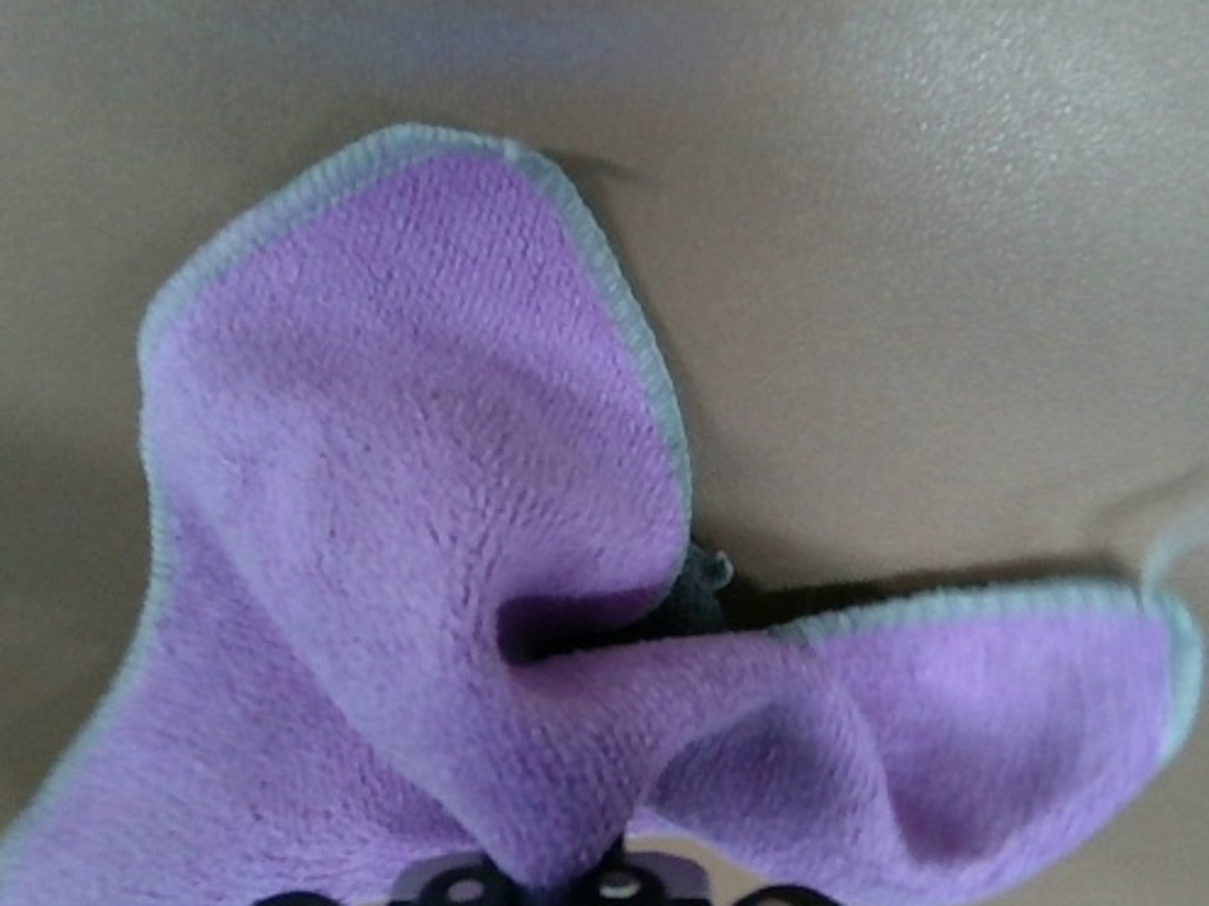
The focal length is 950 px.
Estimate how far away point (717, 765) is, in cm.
14.5
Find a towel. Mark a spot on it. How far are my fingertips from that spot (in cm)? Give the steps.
Where the fingertips would meet: at (568, 807), depth ≈ 16.4 cm
Towel: at (420, 583), depth ≈ 13.3 cm
Forward = object depth - fingertip depth = 13.3 - 16.4 = -3.1 cm
Right of the fingertips ≈ -1.9 cm
Down from the fingertips ≈ -4.3 cm
Distance = √(forward² + right² + down²) = √((-3.1)² + (-1.9)² + (-4.3)²) = 5.6 cm
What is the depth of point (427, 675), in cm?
12.9
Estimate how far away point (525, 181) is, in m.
0.143
